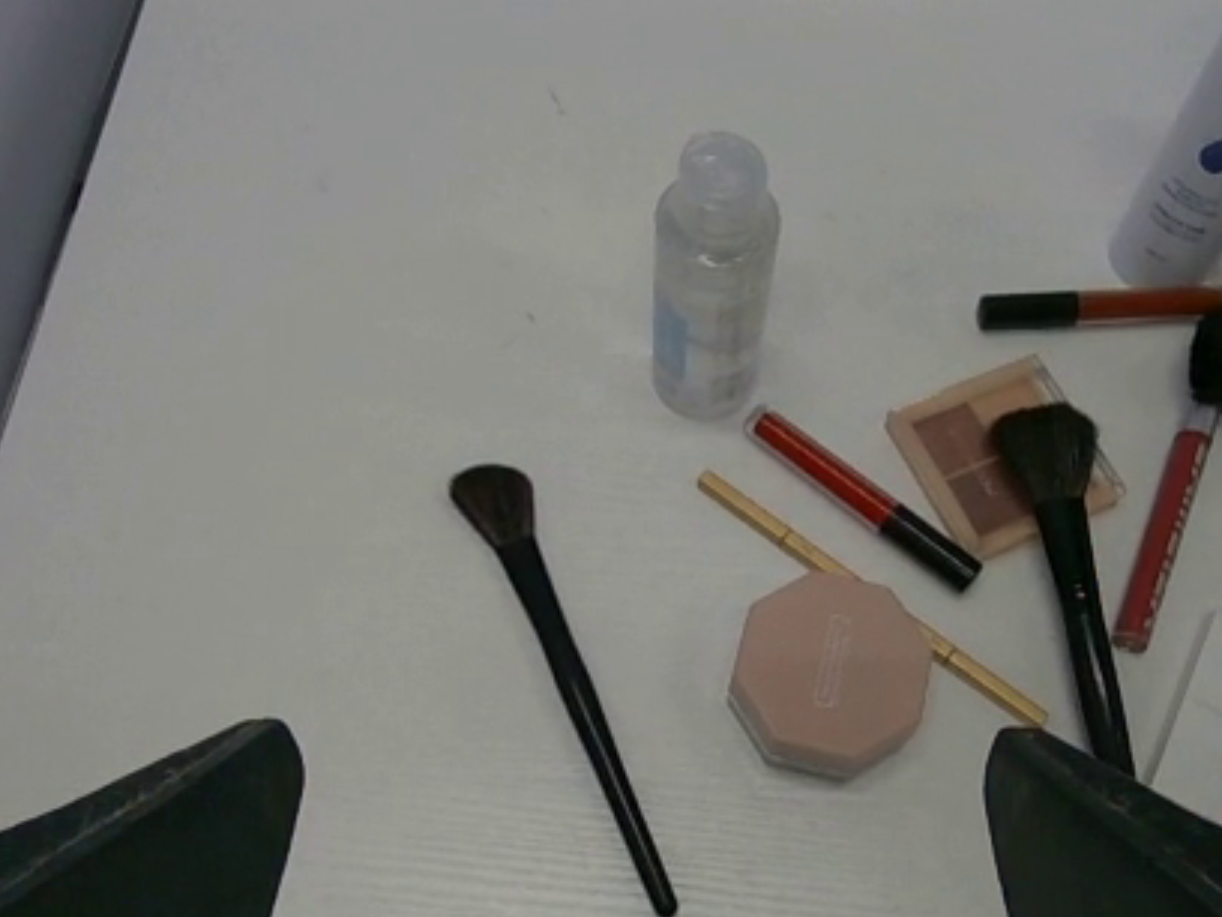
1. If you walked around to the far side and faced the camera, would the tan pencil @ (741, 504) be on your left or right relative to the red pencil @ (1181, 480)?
right
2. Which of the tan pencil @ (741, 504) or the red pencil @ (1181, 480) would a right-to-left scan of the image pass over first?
the red pencil
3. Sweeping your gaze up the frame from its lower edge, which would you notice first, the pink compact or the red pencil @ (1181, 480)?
the pink compact
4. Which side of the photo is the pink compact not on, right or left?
left
